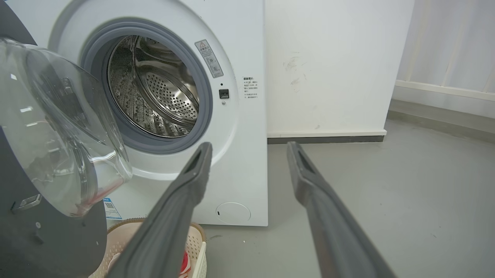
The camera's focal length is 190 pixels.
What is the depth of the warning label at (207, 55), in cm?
39.4
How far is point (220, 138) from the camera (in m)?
0.512
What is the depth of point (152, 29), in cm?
40.1
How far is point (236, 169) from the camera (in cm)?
53.6
